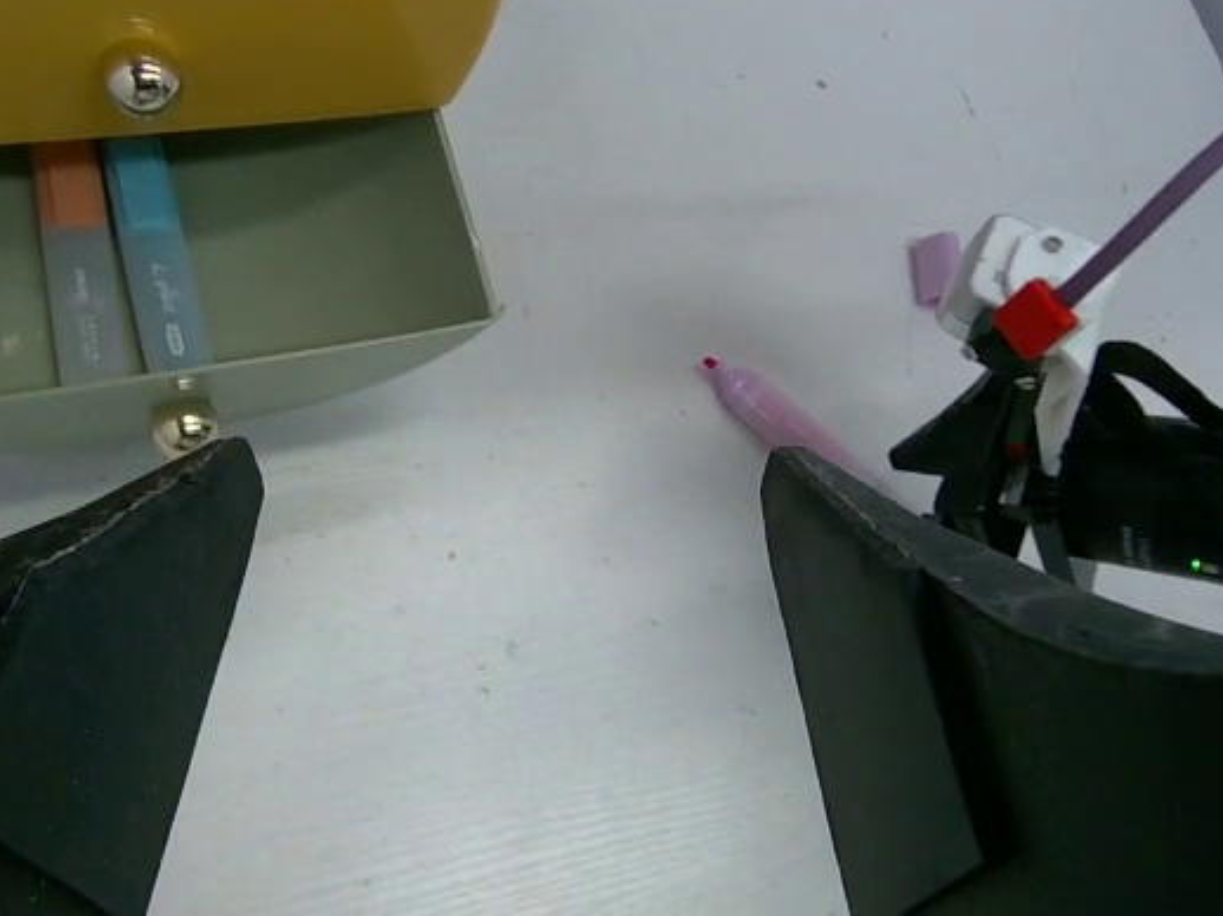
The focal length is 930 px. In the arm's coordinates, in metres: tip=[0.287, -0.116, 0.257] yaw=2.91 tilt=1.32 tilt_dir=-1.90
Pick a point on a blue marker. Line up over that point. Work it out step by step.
Blue marker: at (157, 256)
Where the gripper would land: (313, 637)
Error right in the image ≈ -0.077 m
Error up in the image ≈ 0.132 m
Image right, in the arm's axes = (cos(yaw), sin(yaw)) = (cos(2.91), sin(2.91)) = (-0.973, 0.230)
Image up, in the arm's axes = (-sin(yaw), cos(yaw)) = (-0.230, -0.973)
Move = error right × image right + error up × image up = -0.077 × (-0.973, 0.230) + 0.132 × (-0.230, -0.973) = (0.045, -0.146) m
Goal = tip + move = (0.287, -0.116) + (0.045, -0.146) = (0.332, -0.262) m
Distance to move = √(0.045² + (-0.146)²) = 0.153 m
Already lined up (within 0.02 m)? 0.153 ≥ 0.02, so no
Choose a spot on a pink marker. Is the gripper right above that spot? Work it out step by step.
Pink marker: at (742, 390)
Where the gripper would land: (313, 637)
Error right in the image ≈ 0.189 m
Error up in the image ≈ 0.123 m
Image right, in the arm's axes = (cos(yaw), sin(yaw)) = (cos(2.91), sin(2.91)) = (-0.973, 0.230)
Image up, in the arm's axes = (-sin(yaw), cos(yaw)) = (-0.230, -0.973)
Move = error right × image right + error up × image up = 0.189 × (-0.973, 0.230) + 0.123 × (-0.230, -0.973) = (-0.212, -0.076) m
Goal = tip + move = (0.287, -0.116) + (-0.212, -0.076) = (0.075, -0.192) m
Distance to move = √((-0.212)² + (-0.076)²) = 0.225 m
Lined up (within 0.02 m)? 0.225 ≥ 0.02, so no
